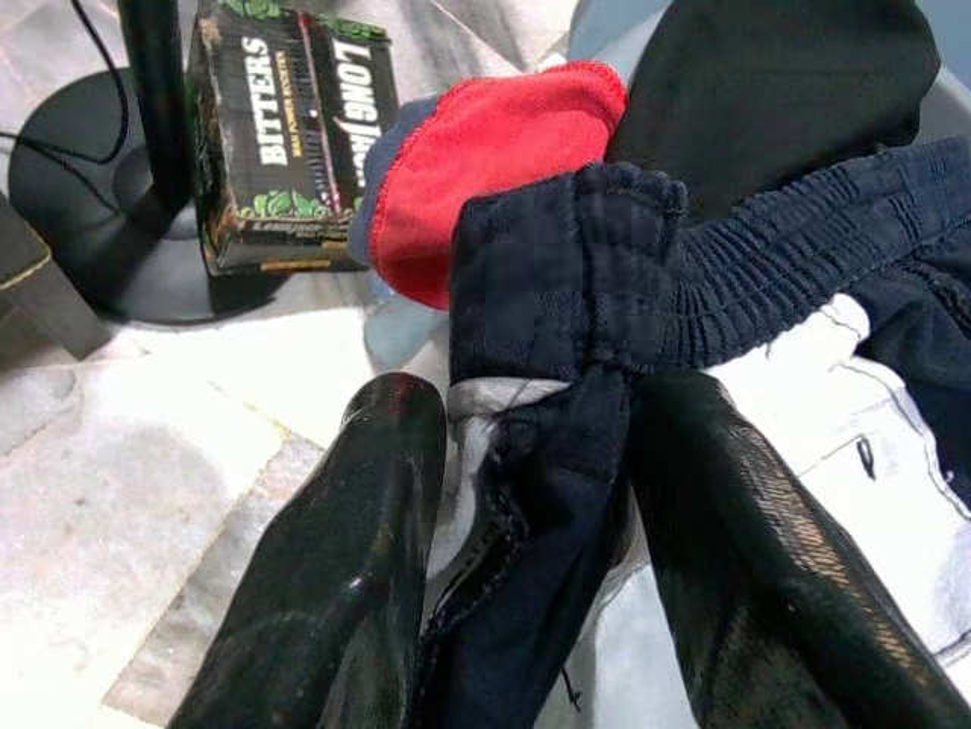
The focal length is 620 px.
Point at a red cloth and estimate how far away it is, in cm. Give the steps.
Location: (496, 135)
Endpoints: (376, 268), (590, 61)
Size in pixels = sqrt((590 - 376)^2 + (268 - 61)^2) = 298 px
Physical size ≈ 7.6 cm
Distance from the camera = focal length * physical size / size in pixels = 620 * 7.6 / 298 = 15.8 cm
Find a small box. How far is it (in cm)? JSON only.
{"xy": [292, 90], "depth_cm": 59.8}
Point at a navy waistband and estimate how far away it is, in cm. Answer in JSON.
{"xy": [578, 272], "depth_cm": 9.5}
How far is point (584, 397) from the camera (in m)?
0.090
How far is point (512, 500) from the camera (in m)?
0.091
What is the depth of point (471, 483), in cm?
9.3
